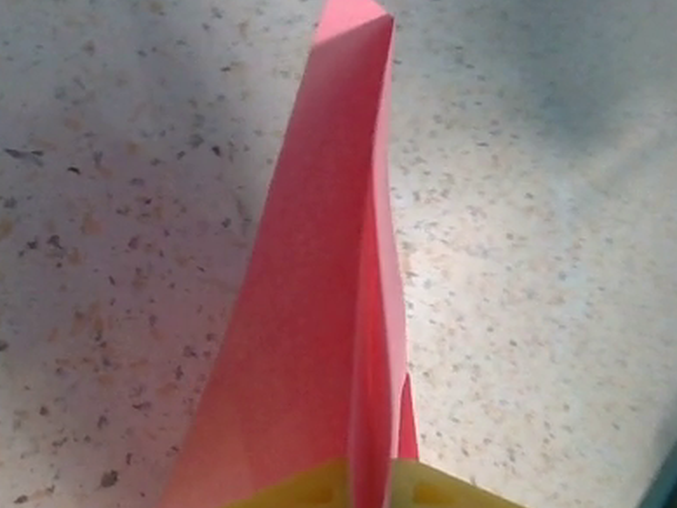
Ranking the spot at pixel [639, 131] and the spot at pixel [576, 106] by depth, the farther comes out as the spot at pixel [639, 131].
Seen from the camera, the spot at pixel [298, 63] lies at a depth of 6.7 inches.
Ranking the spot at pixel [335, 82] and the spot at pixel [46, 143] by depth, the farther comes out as the spot at pixel [335, 82].
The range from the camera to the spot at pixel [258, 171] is 6.4 inches.
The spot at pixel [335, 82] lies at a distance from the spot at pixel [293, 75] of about 0.6 inches.
